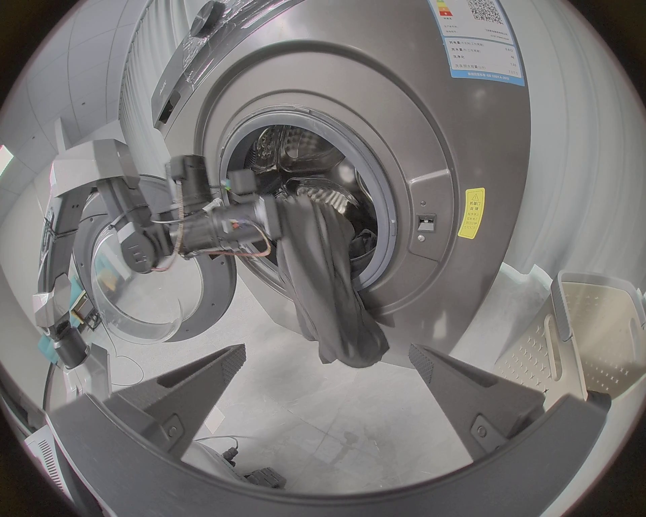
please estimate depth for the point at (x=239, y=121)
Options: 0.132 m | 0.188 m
0.188 m
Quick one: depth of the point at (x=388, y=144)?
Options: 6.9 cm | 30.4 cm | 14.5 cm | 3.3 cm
14.5 cm
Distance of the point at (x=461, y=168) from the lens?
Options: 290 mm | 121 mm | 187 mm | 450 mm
121 mm
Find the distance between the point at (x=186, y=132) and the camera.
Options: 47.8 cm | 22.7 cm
22.7 cm
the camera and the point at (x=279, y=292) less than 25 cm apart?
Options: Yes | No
No
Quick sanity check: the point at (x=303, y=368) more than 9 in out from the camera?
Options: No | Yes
Yes
